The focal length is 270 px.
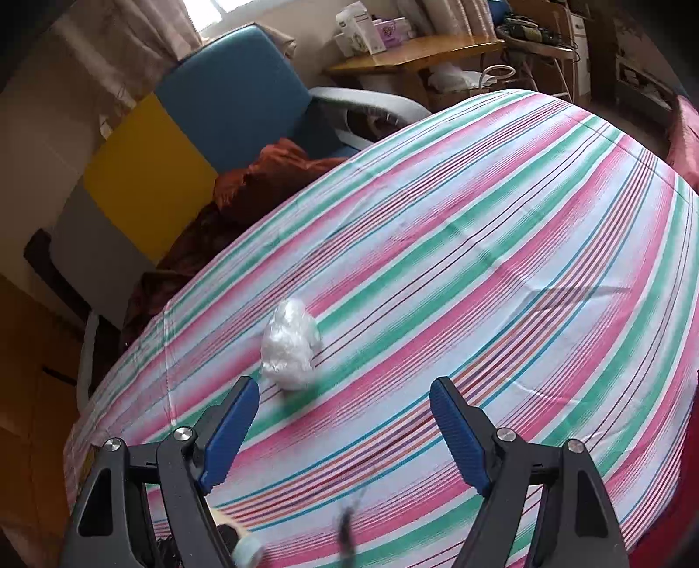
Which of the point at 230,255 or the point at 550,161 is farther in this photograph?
the point at 230,255

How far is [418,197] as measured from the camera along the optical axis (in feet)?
0.833

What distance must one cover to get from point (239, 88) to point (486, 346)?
86.1 cm

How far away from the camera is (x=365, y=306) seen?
0.220 m

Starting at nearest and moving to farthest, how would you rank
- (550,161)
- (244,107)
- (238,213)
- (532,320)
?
1. (532,320)
2. (550,161)
3. (238,213)
4. (244,107)

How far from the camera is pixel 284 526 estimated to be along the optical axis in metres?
0.151

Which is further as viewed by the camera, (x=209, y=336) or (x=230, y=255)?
(x=230, y=255)

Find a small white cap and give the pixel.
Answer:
[248, 550]

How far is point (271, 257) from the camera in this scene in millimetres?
297

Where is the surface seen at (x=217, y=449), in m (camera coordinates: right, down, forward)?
(-0.040, 0.047, 0.071)

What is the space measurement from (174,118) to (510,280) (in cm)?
88.9

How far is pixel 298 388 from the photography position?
20.2cm

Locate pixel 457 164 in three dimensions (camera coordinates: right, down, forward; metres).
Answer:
(0.130, -0.161, 0.256)

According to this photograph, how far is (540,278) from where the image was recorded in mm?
166

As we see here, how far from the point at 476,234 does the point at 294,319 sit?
0.171 m

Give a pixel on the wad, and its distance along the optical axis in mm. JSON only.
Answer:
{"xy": [290, 349], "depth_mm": 193}

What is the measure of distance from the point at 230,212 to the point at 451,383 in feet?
1.584

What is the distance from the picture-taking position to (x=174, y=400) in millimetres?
258

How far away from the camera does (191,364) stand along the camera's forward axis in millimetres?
273
